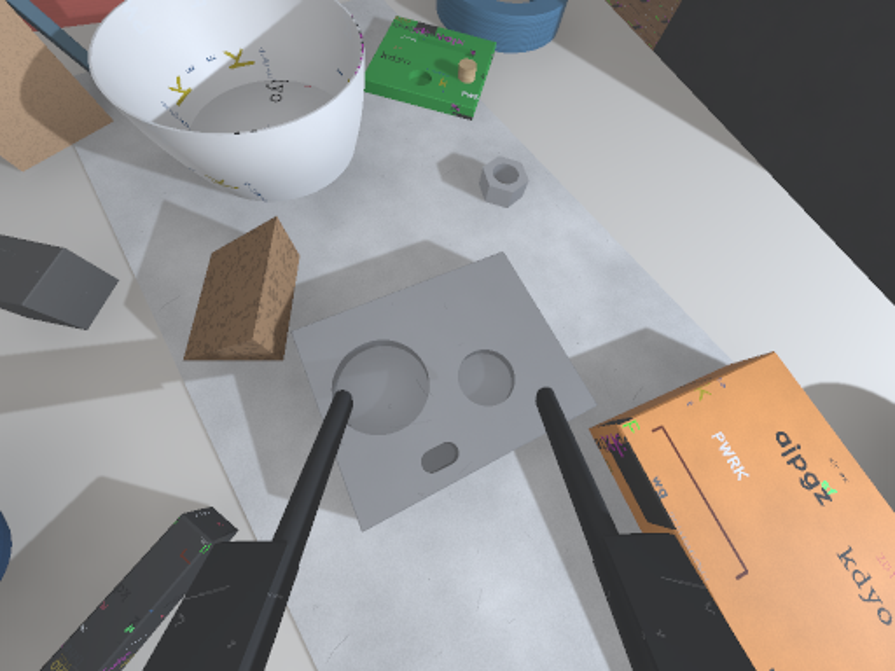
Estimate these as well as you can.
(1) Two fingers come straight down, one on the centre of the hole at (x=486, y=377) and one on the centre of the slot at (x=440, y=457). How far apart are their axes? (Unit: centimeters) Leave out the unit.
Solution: 4.0
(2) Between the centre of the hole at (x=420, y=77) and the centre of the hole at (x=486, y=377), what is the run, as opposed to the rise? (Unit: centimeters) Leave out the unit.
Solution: 22.1
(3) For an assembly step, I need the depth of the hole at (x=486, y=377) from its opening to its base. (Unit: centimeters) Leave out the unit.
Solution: 0.6
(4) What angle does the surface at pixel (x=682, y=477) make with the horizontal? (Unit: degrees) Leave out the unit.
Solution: 0
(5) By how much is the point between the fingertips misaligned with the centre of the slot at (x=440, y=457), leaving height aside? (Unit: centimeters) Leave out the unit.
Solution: 2.2
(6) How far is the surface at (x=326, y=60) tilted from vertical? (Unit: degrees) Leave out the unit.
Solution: 16
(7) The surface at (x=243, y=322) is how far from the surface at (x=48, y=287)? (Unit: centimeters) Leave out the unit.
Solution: 8.6
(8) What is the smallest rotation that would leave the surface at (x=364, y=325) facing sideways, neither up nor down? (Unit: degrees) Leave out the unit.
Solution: 90
